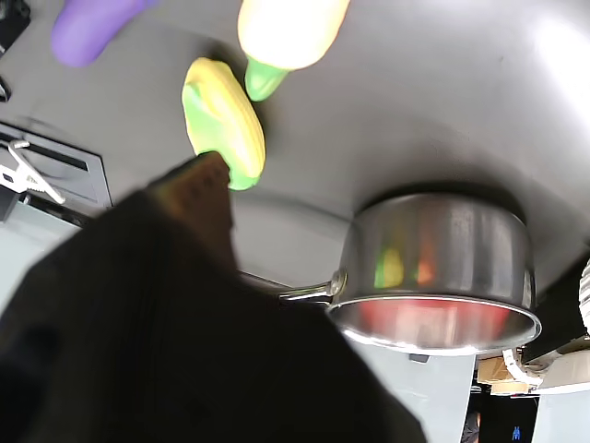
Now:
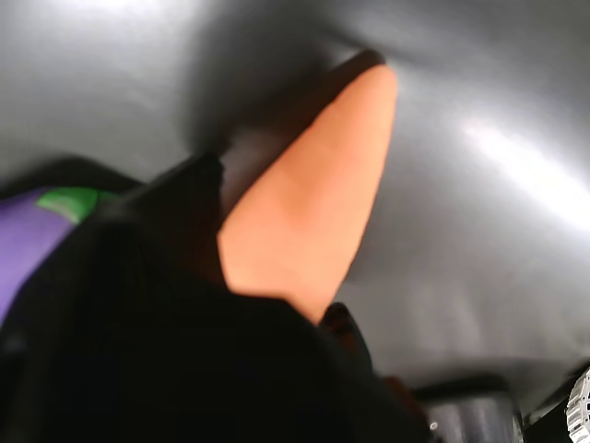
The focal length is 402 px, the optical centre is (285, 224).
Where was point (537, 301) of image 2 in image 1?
[536, 102]
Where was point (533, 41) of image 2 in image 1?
out of view
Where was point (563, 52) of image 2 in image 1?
out of view
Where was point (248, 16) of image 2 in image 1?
out of view
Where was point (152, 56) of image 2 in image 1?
out of view
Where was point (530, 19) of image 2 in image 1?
out of view
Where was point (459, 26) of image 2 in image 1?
out of view
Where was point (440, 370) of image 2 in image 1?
[455, 153]
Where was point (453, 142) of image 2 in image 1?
out of view
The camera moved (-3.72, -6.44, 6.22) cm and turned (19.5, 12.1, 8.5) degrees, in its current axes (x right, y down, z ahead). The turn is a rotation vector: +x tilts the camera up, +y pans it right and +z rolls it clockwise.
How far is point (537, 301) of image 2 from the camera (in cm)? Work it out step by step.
In image 1: (536, 102)
Lens distortion: too large to triangulate
Estimated depth: about 18.2 cm
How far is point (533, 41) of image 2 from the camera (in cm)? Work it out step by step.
In image 1: out of view, so can't triangulate
Estimated depth: about 8.5 cm
